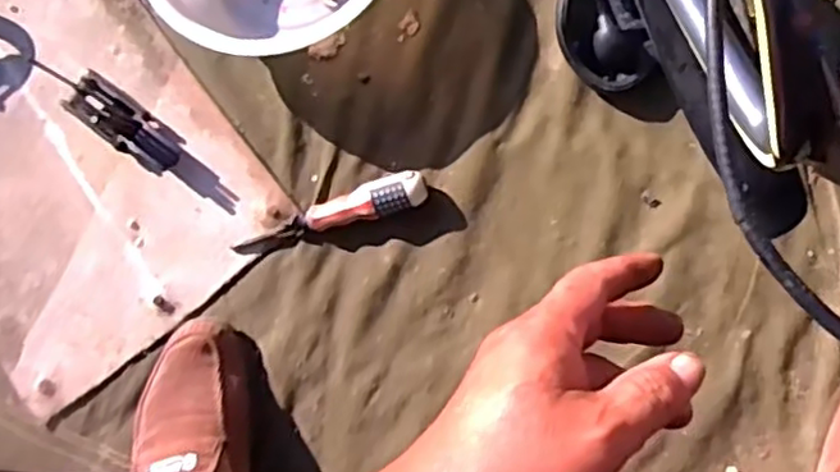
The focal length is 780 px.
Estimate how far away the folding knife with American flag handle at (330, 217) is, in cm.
73.9
